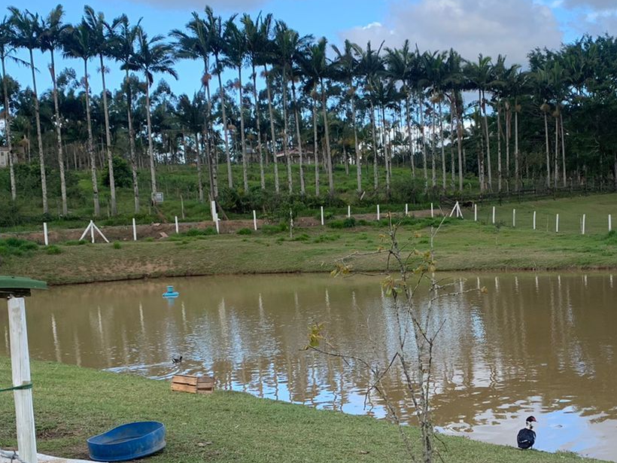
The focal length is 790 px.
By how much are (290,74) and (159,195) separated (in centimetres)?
1337

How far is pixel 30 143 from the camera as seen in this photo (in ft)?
245

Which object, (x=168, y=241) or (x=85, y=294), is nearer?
(x=85, y=294)

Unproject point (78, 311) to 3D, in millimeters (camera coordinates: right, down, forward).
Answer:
(-8001, 2855, 28710)

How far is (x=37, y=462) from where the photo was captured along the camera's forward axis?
756cm

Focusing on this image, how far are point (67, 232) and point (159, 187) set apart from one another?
2250cm

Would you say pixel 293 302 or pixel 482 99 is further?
pixel 482 99

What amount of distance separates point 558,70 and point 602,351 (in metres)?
56.5

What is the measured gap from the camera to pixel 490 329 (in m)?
19.7

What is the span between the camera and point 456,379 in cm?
1446

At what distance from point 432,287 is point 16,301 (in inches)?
134

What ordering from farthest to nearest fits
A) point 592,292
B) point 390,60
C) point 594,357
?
point 390,60 > point 592,292 > point 594,357

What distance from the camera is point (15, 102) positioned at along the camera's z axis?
7399cm

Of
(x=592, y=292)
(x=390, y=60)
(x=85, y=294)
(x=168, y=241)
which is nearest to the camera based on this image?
(x=592, y=292)

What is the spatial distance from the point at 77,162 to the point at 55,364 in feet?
219

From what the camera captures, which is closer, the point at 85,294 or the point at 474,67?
the point at 85,294

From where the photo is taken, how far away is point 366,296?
94.0 feet

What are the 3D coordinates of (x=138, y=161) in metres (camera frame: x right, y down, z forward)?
(-16.82, -6.78, 82.82)

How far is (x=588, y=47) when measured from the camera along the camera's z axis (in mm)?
77965

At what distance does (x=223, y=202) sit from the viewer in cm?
5283

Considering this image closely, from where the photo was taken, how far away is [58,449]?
895 centimetres

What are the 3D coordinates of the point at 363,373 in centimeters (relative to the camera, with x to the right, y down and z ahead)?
(107, 275, 1522)

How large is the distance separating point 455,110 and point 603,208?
58.7 ft
